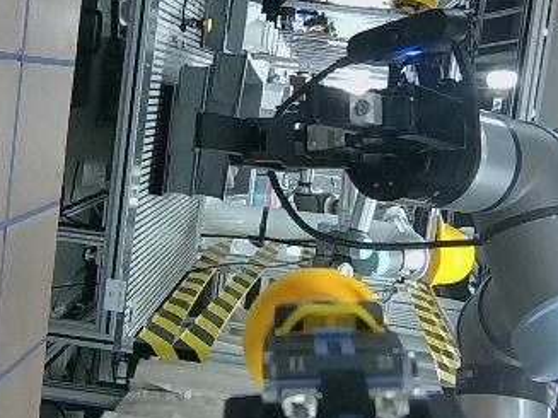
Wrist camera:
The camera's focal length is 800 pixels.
(1) From this vantage point, how far off is the spot at (x=282, y=290)? Use centimetres. Roughly is fine. Format: JSON
Solution: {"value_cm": 21}
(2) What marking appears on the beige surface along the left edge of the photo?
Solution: The beige surface is marked with blue lines that cross one another.
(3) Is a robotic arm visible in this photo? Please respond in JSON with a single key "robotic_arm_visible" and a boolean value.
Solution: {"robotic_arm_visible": true}
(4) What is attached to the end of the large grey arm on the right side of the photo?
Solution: A black gripper assembly is attached to the end of the large grey arm.
